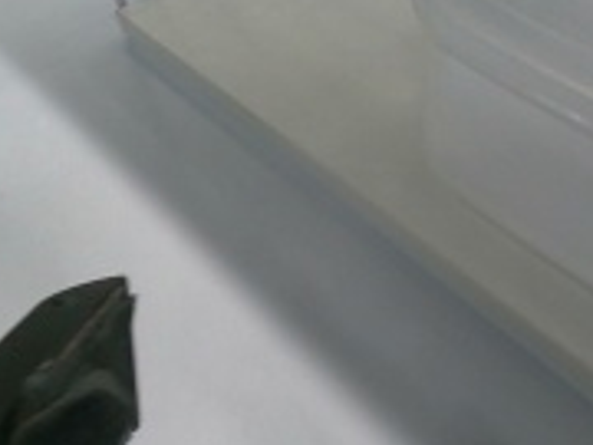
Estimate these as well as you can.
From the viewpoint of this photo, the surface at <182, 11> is 11.5 inches away.
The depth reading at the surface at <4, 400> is 2.8 inches.
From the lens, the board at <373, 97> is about 9.7 inches away.
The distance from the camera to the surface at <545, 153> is 7.8 inches.
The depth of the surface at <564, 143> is 7.6 inches.
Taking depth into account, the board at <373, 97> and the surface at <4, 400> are 7.6 inches apart.
